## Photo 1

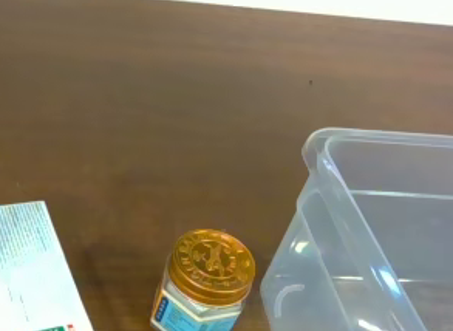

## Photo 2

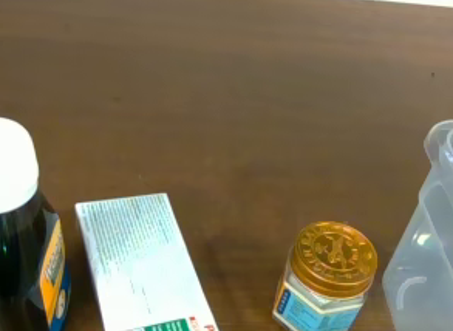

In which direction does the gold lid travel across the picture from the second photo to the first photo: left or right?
Left
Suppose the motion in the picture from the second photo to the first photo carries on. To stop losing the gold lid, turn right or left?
Left
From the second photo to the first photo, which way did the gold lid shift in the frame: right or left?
Left
